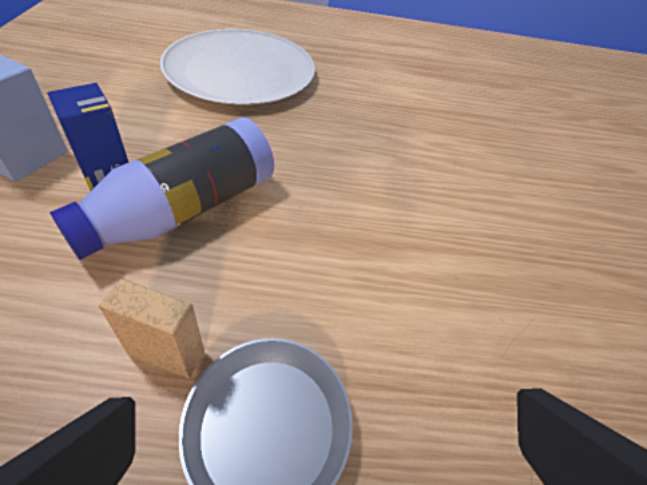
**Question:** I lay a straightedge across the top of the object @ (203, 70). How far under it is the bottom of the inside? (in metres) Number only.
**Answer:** 0.009

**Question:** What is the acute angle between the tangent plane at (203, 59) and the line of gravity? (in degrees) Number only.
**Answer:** 89

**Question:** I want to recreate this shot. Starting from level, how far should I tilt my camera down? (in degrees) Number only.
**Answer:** 52

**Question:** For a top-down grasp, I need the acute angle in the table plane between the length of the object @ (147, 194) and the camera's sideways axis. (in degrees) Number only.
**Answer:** 44

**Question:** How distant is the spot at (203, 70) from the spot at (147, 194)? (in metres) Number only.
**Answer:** 0.212

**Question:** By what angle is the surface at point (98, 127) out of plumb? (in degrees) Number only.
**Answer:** 0

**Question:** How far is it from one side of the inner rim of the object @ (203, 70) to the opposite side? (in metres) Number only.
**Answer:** 0.142

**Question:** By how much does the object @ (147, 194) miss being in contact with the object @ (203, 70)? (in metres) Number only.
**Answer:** 0.058

